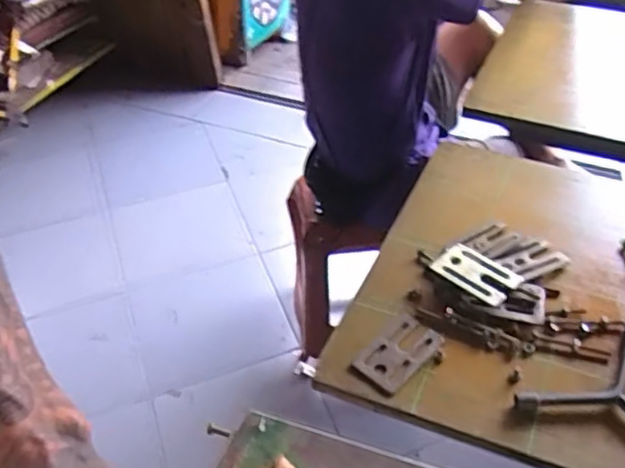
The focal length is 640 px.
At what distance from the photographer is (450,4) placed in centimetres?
104.2

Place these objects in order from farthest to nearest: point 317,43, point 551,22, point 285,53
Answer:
point 285,53 > point 317,43 > point 551,22

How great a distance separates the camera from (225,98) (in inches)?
98.77

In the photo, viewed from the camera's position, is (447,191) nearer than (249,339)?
Yes

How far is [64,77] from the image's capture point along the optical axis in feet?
8.02

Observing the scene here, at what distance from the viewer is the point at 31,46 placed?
2.23 meters

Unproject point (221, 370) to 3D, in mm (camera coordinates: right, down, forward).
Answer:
(-236, 358, 1701)

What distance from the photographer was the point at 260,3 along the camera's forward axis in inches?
103.30

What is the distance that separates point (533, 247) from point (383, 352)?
209 millimetres

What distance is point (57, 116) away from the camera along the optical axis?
235.4 centimetres

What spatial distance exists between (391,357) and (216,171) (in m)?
1.71

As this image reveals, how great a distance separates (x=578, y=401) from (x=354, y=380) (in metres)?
0.19

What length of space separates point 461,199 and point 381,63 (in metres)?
0.51

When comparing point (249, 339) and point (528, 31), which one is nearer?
point (528, 31)

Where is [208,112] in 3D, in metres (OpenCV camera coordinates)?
(-0.379, -0.448, 2.439)

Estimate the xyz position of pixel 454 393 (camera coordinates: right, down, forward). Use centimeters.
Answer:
(12.4, 14.0, 54.8)

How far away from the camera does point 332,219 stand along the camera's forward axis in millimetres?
1459

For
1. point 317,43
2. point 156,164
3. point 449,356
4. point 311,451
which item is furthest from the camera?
point 156,164

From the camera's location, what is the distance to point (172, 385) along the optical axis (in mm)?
1675

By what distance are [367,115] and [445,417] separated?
84.0 cm

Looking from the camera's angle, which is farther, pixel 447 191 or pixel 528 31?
pixel 528 31

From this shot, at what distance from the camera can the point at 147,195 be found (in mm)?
2181

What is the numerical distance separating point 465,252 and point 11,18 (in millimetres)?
1937
